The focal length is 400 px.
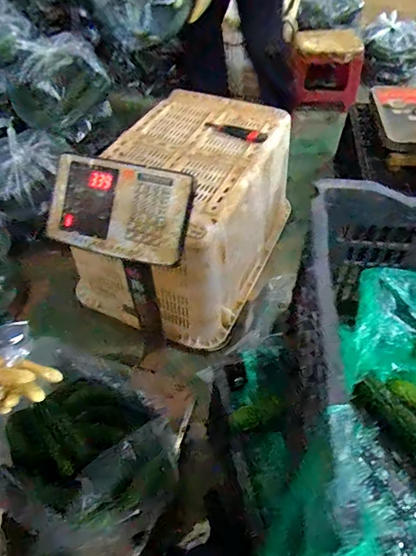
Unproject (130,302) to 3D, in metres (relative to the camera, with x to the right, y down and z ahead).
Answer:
(-0.215, 0.066, 1.098)

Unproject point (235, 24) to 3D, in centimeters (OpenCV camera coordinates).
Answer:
(10.1, -91.2, 143.9)

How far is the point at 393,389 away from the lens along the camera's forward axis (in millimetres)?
494

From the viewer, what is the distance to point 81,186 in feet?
2.19

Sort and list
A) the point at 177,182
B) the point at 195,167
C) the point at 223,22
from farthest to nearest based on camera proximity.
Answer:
1. the point at 223,22
2. the point at 195,167
3. the point at 177,182

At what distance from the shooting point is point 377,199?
1.449 ft

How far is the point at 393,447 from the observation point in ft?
1.54

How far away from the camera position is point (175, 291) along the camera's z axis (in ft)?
3.15

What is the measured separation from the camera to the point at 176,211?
631 millimetres

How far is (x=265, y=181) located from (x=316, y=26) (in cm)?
128.4

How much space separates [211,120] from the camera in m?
1.11

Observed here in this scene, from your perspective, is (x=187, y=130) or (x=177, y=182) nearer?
(x=177, y=182)

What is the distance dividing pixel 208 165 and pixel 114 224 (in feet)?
1.30

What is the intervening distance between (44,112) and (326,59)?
1.17 metres

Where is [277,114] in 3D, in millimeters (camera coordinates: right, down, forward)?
(192, -453, 1105)

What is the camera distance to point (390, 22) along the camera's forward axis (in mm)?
1919

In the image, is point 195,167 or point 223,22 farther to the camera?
point 223,22

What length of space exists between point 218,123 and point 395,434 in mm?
893

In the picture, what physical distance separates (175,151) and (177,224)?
1.420 ft

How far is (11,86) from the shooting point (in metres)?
1.24

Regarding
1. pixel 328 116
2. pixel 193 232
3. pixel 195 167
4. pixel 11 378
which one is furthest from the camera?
pixel 328 116

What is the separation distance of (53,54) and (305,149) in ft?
3.08

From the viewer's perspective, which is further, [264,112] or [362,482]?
[264,112]
